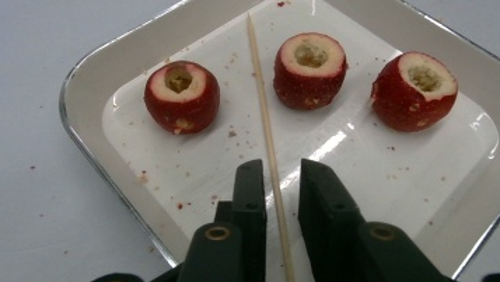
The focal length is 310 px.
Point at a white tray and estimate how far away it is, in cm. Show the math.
Location: (436, 180)
Endpoints: (125, 33), (475, 246)
Apparent span = sqrt((475 - 125)**2 + (246 - 33)**2) = 410 px
True span ~ 15.3 cm
Depth = focal length * true span / apparent span = 310 * 15.3 / 410 = 11.6 cm
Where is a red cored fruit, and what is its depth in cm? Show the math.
Location: (416, 104)
Endpoints: (383, 122), (442, 63)
Apparent span = sqrt((442 - 383)**2 + (122 - 63)**2) = 83 px
True span ~ 3.2 cm
Depth = focal length * true span / apparent span = 310 * 3.2 / 83 = 12.0 cm
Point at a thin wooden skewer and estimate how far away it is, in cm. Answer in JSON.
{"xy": [289, 270], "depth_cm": 10.4}
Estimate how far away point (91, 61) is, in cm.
12.3
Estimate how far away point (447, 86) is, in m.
0.115
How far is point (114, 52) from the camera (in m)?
0.128
